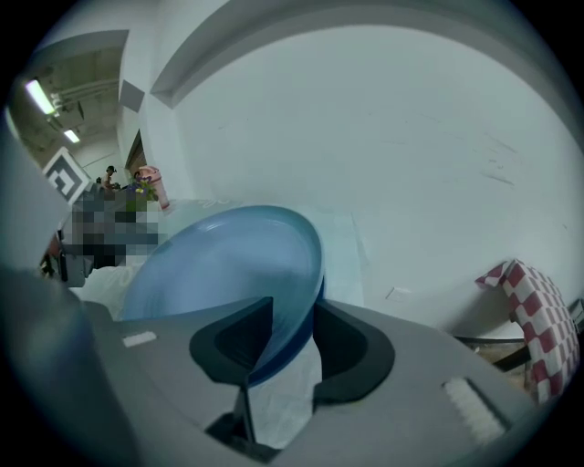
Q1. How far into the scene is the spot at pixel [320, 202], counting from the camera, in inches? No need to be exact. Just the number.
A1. 19

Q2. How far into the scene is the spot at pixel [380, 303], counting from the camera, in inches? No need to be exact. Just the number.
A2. 22

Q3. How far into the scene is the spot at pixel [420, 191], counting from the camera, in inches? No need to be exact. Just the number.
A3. 12

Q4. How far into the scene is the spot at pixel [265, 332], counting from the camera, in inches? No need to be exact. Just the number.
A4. 3

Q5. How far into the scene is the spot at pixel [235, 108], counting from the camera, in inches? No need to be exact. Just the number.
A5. 17

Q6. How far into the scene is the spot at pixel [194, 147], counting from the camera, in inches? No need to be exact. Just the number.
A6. 25

